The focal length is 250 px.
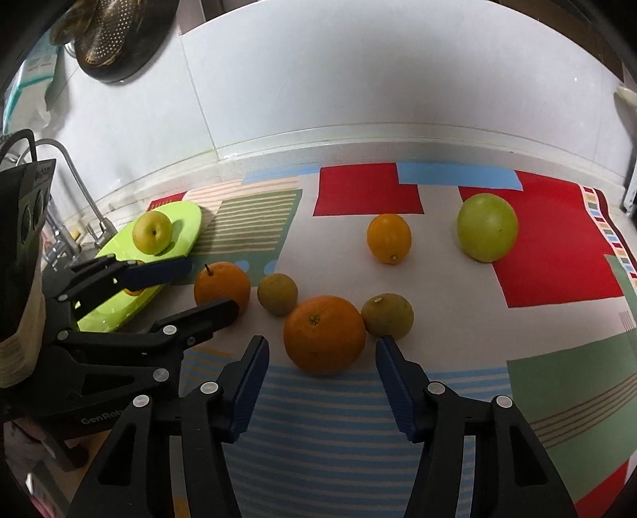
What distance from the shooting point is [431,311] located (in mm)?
141

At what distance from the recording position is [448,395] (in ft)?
0.220

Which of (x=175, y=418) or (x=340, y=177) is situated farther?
(x=340, y=177)

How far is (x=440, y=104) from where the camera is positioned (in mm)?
206

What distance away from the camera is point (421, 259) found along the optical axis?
171 millimetres

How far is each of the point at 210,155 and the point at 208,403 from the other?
0.334 meters

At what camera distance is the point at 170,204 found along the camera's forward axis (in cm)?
28.4

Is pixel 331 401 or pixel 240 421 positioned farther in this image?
pixel 331 401

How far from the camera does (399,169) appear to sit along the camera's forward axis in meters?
0.243

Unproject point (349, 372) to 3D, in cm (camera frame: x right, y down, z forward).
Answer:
(1.5, 5.3, 12.5)

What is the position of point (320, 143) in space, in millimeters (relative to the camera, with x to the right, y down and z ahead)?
(-2, -155, 262)

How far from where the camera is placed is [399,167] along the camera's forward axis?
9.63 inches

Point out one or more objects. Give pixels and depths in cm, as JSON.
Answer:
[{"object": "plate", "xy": [187, 227], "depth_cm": 23.5}, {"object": "patterned mat", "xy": [458, 287], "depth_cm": 14.9}]

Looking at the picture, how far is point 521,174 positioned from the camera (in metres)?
0.209

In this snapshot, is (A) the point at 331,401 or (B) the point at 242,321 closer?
(A) the point at 331,401

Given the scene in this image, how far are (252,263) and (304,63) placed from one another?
22.5 cm

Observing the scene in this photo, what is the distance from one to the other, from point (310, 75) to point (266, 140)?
102mm

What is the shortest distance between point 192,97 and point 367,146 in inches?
9.36
